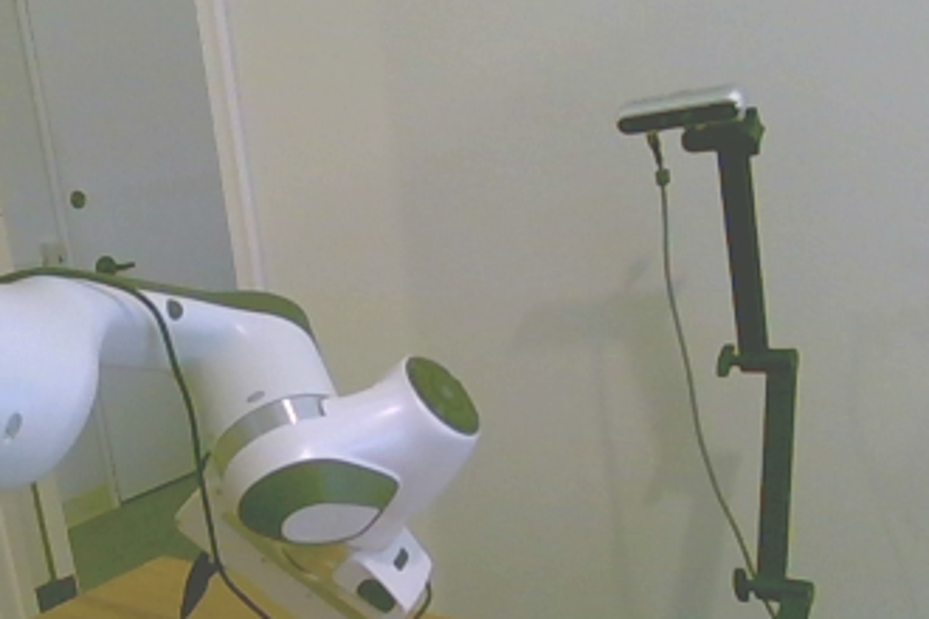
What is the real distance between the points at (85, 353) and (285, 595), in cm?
36.6
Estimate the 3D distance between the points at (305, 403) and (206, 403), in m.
0.069
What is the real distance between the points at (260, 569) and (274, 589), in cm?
2.0
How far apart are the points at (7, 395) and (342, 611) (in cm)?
41.2
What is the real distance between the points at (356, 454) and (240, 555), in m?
0.209
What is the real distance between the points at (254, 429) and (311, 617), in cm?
23.3
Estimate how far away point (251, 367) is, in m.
0.727
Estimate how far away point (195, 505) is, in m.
0.873
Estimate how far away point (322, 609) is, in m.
0.873
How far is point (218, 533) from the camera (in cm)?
87.9
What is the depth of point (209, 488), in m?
0.859
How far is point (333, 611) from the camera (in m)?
0.870
